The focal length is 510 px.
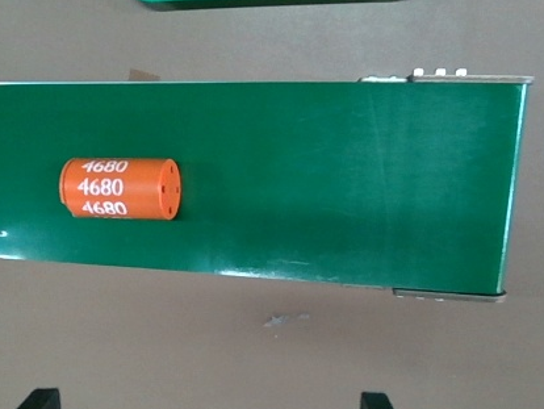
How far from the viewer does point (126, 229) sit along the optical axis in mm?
407

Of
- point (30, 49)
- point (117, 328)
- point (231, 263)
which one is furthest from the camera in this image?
point (117, 328)

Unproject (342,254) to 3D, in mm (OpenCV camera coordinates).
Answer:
(53, 38, 385)

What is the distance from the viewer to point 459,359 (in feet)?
1.51

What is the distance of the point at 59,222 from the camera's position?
415mm

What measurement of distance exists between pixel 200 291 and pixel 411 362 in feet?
0.68

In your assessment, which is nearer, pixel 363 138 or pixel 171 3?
pixel 363 138

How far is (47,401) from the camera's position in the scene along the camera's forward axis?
13.6 cm

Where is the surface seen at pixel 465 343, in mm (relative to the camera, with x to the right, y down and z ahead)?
(173, 125, 457)

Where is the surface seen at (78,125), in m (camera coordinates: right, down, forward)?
(-0.153, -0.062, 0.396)

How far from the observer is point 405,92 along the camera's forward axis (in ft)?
1.17

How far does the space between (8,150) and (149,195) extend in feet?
0.48

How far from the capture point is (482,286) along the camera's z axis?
0.38m

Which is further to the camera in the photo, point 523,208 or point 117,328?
point 117,328

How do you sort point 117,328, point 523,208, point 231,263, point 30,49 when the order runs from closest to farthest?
point 231,263 → point 523,208 → point 30,49 → point 117,328

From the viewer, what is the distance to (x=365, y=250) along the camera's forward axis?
0.38 metres

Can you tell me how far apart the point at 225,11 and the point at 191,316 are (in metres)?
0.28

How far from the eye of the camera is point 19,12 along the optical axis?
1.513ft

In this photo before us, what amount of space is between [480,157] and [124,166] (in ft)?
0.83

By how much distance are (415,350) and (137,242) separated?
268 mm

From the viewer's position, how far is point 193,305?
490 mm

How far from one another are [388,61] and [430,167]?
0.11 meters

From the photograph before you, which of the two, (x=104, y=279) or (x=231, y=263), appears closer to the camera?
(x=231, y=263)
